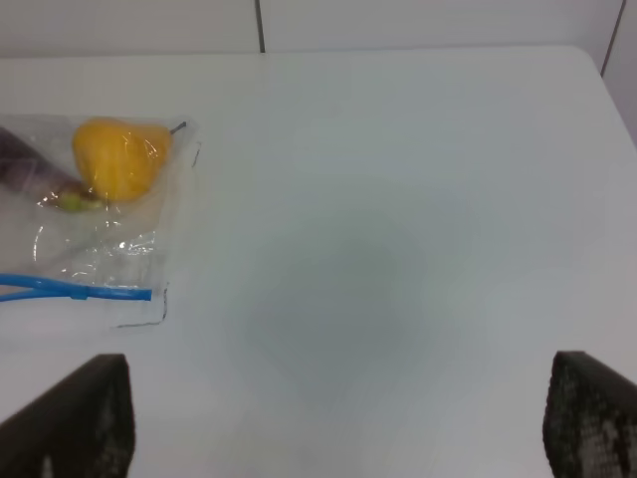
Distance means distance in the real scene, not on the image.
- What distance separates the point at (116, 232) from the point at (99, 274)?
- 45 mm.
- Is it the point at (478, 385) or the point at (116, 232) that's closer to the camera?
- The point at (478, 385).
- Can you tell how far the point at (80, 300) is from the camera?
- 479 mm.
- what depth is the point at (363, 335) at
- 442 mm.
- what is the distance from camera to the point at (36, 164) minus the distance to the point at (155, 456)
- 189 mm.
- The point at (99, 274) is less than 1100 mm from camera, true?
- Yes.
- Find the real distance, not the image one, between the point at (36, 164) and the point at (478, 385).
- 449 mm.
